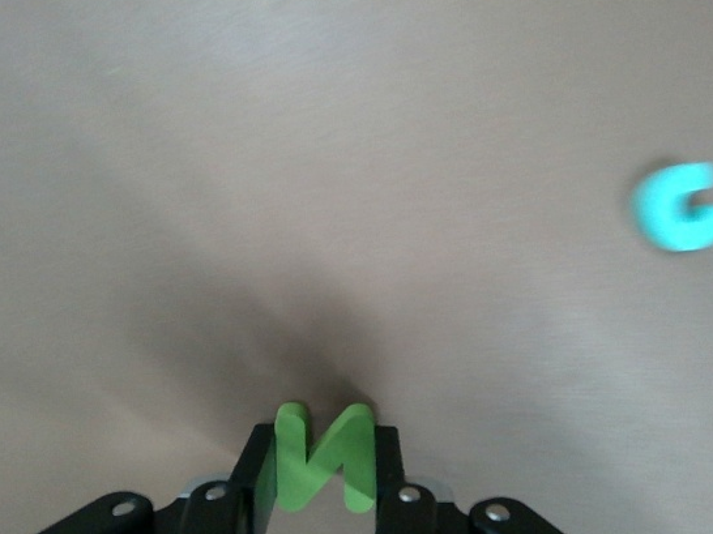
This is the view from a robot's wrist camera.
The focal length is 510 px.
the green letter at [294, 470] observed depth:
148 mm
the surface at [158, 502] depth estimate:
164 mm
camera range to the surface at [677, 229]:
146 mm
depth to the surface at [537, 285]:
153 mm
